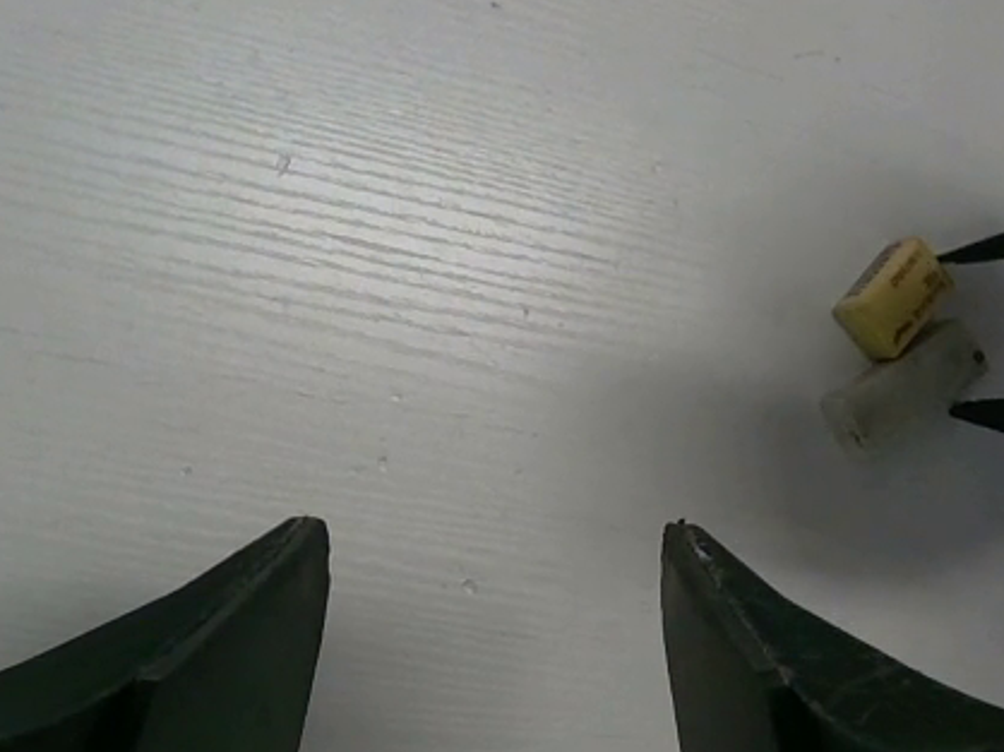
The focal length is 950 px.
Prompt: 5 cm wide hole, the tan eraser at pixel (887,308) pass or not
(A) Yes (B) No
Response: A

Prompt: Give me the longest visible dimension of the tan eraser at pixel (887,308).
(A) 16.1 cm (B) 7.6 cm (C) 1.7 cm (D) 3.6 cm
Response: D

